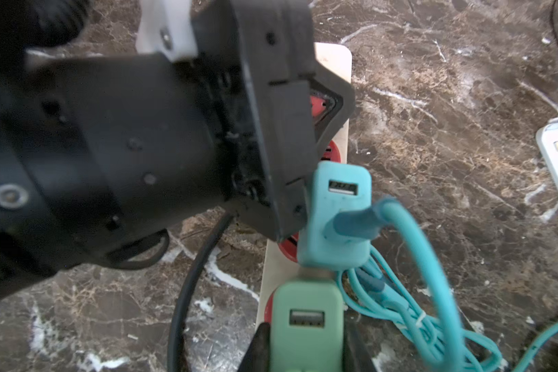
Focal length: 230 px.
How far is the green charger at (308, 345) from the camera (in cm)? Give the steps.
Real size ≈ 2.5 cm
Edges: (269, 345), (343, 345)
Apparent size = 343 - 269 = 74 px
Depth = focal length * real size / apparent size = 230 * 2.5 / 74 = 7.8 cm
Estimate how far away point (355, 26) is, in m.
0.219
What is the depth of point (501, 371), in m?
0.147
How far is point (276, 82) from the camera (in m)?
0.061
